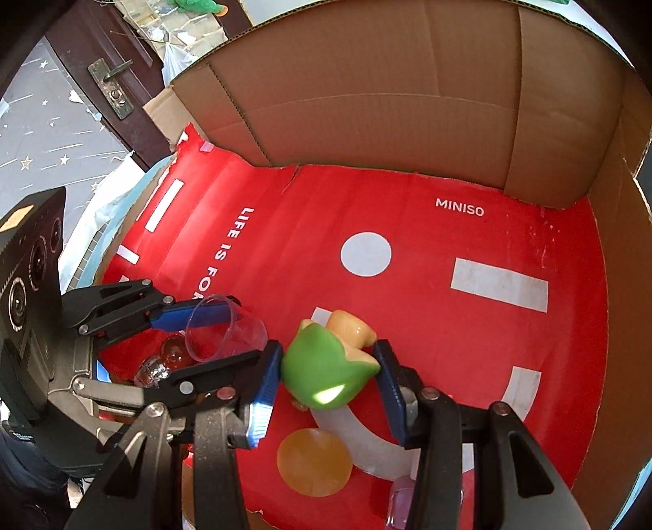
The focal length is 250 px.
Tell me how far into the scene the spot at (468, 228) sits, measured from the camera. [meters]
The camera is 0.140 m from the spot at (468, 228).
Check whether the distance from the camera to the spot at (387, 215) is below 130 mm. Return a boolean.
False
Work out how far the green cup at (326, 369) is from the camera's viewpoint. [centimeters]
It's 9.7 cm away.
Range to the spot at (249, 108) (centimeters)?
About 16.5 cm.
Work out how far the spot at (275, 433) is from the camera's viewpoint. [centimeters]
Roughly 12.2 cm from the viewpoint.
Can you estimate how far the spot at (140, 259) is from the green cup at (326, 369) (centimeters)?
Close to 20.8 cm.
